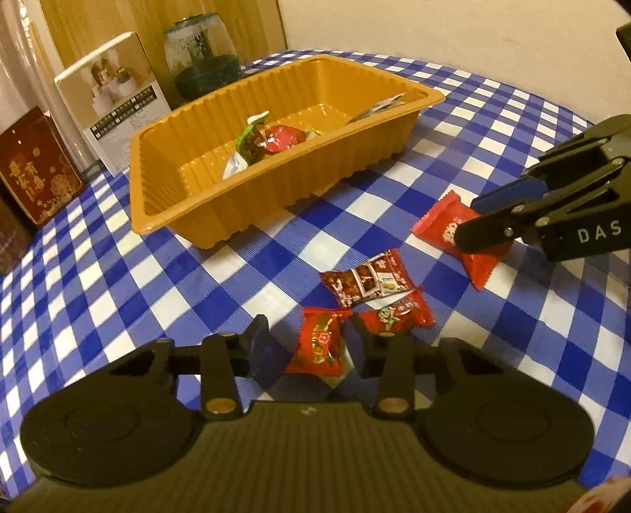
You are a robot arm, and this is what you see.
**Tell me the distance between the camera and pixel (419, 323).**
0.153 m

**Report the depth value at pixel (132, 131).**
0.357 m

**For this photo, is pixel (352, 178) or pixel (415, 217) closer to the camera?**
pixel (415, 217)

